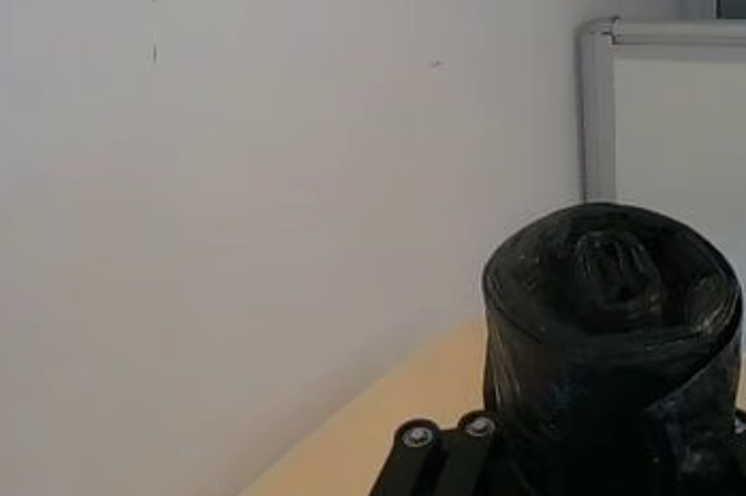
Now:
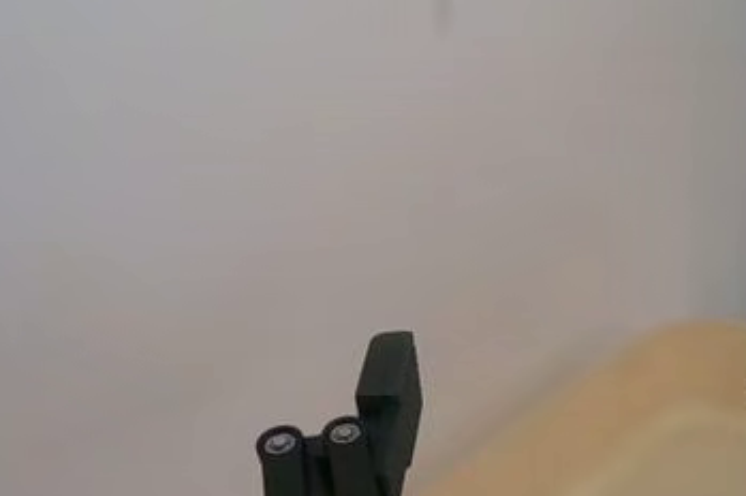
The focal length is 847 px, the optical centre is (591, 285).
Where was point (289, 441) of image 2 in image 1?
on the gripper
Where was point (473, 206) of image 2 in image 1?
[218, 208]
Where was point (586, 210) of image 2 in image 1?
[364, 201]
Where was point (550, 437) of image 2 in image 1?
[331, 465]
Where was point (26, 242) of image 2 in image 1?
out of view
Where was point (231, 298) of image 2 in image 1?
out of view
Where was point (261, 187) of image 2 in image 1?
out of view
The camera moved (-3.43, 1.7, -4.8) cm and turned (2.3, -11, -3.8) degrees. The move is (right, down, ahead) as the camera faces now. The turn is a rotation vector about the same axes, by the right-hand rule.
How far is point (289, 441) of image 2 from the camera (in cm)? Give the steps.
Same point in image 1: it moves with the camera, so can't triangulate
Depth by eye: about 14.9 cm
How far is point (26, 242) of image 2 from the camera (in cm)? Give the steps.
Same point in image 1: out of view, so can't triangulate
Depth by eye: about 33.2 cm
